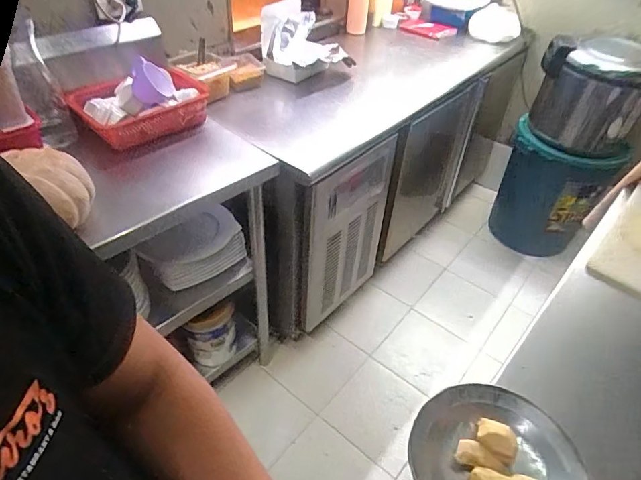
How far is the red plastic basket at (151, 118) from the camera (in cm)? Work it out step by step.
Endpoints: (81, 120), (208, 91)
Physical size ≈ 32.2 cm
Apparent size = sqrt((208 - 81)^2 + (120 - 91)^2) = 130 px
Focal length ≈ 440 px
Depth = focal length * physical size / apparent size = 440 * 32.2 / 130 = 109.0 cm
